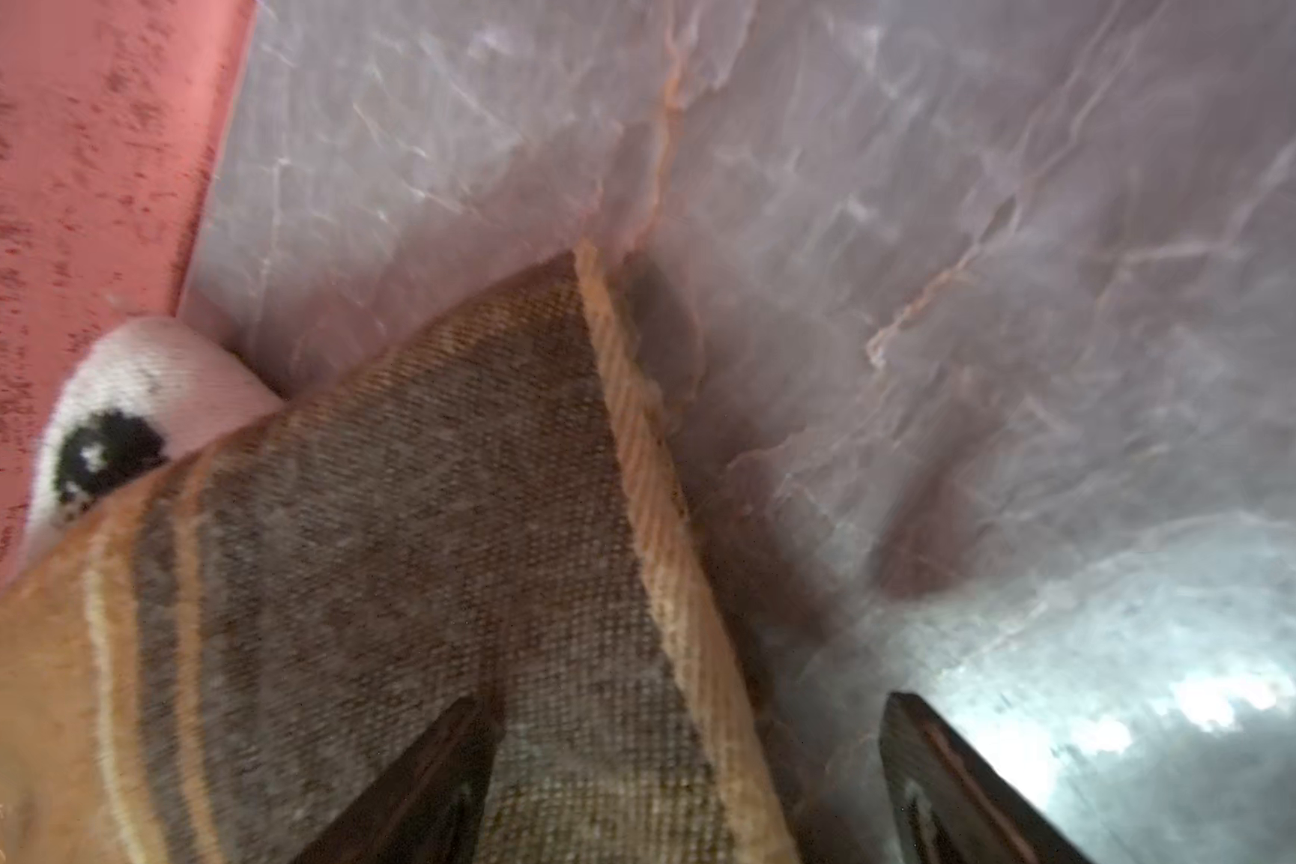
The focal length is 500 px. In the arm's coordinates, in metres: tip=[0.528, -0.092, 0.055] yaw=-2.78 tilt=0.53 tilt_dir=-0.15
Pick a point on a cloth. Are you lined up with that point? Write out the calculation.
Cloth: pixel (426, 541)
Going straight down, the gripper lands at: (751, 626)
Offset right in the image ~ -0.053 m
Offset up in the image ~ 0.029 m
Image right, in the arm's axes = (cos(yaw), sin(yaw)) = (cos(-2.78), sin(-2.78)) = (-0.935, -0.354)
Image up, in the arm's axes = (-sin(yaw), cos(yaw)) = (0.354, -0.935)
Move = offset right * image right + offset up * image up = -0.053 * (-0.935, -0.354) + 0.029 * (0.354, -0.935) = (0.060, -0.008) m
Target = tip + move = (0.528, -0.092) + (0.060, -0.008) = (0.588, -0.100) m
Distance to move = sqrt(0.060**2 + (-0.008)**2) = 0.061 m
Lined up (within 0.02 m)? 0.061 >= 0.02, so no
